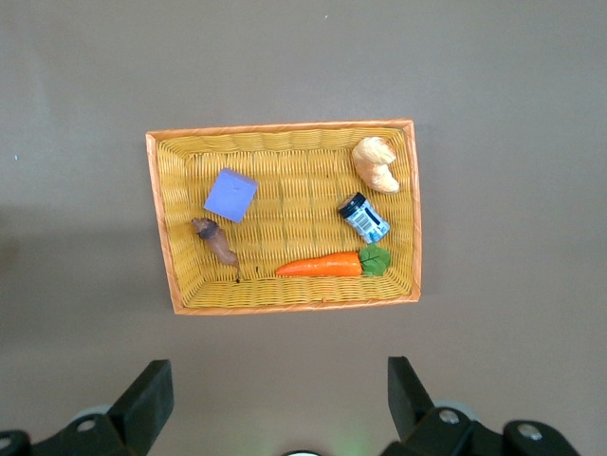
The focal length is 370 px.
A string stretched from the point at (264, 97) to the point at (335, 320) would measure 15.6 inches.
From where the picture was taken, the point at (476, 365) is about 26.6 inches away.
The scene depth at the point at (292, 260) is 24.8 inches.
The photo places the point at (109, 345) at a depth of 25.5 inches.
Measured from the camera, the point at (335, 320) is 25.7 inches away.
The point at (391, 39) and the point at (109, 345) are 27.7 inches apart.
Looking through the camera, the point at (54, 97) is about 22.7 inches away.
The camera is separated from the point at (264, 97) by 23.0 inches.
